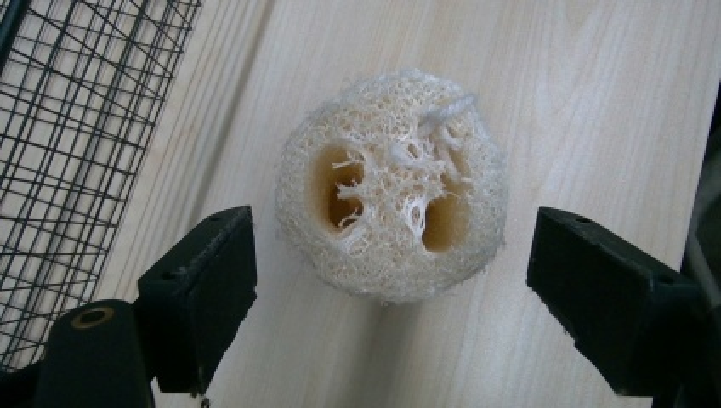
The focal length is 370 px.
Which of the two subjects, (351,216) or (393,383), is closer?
(351,216)

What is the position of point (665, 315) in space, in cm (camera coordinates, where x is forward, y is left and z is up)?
(6.4, -5.3, -1.9)

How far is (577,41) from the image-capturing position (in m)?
0.177

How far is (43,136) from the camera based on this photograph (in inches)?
7.43

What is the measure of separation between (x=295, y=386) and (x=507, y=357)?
9.6 centimetres

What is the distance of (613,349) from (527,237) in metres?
0.102

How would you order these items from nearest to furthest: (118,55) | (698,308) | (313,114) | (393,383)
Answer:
1. (698,308)
2. (313,114)
3. (393,383)
4. (118,55)

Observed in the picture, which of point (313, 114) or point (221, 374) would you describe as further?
point (221, 374)

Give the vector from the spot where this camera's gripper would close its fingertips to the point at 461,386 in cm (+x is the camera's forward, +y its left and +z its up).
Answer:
(5.0, -3.5, -7.4)

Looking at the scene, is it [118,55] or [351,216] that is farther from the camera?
[118,55]

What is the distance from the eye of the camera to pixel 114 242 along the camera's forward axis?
180 millimetres

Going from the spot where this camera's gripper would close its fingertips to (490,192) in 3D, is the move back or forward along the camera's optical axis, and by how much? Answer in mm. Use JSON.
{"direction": "back", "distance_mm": 22}

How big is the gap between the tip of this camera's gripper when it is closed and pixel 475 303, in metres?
0.078

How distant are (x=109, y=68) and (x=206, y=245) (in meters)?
0.167

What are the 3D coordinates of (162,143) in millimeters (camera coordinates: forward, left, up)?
(184, 99, 30)

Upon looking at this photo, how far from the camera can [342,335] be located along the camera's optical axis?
0.169 metres

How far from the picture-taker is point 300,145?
0.098 m

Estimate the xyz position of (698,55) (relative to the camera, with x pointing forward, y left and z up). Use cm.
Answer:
(17.2, -15.8, 7.0)

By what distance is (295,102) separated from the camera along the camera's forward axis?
7.16 inches

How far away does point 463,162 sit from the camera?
0.091 m

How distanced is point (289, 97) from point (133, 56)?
0.086 m

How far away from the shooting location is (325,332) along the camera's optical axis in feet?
0.555

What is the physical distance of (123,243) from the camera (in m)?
0.179

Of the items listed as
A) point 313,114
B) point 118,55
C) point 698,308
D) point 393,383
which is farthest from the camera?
point 118,55

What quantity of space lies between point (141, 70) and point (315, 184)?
14.6 cm

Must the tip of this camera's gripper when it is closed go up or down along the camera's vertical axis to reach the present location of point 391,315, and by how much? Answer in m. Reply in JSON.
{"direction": "down", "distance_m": 0.043}

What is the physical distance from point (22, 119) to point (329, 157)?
193mm
